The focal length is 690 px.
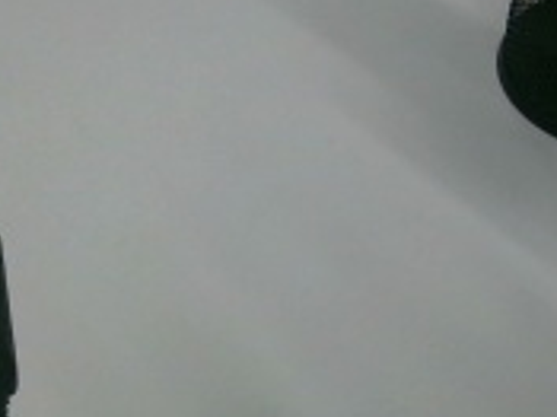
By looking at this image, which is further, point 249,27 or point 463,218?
point 249,27

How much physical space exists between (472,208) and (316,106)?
68 mm

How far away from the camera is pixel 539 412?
17.4cm

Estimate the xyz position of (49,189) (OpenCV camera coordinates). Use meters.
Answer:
(-0.078, -0.007, 0.237)

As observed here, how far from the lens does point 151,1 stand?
0.298m

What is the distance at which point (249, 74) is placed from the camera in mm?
262

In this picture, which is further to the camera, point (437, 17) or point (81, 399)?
point (437, 17)

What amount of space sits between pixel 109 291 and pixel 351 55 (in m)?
0.127

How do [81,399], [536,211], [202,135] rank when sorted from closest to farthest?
[81,399], [536,211], [202,135]

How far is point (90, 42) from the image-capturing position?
285 mm

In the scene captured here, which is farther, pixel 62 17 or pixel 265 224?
pixel 62 17

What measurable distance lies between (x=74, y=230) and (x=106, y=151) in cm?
3.5

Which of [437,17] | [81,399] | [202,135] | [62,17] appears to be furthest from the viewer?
[62,17]

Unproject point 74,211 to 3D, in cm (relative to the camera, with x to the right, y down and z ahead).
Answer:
(-6.7, 0.1, 23.0)

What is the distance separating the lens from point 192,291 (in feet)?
0.677

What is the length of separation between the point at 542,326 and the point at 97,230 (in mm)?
138

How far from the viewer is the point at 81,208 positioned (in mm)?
230

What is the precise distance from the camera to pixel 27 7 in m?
0.304

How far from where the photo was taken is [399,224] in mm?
214

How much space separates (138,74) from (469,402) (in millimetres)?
172

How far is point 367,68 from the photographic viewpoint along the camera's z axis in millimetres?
259

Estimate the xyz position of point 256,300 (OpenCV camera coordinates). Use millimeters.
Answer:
(-6, 27, 202)

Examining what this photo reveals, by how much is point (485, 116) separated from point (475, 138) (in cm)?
1.1
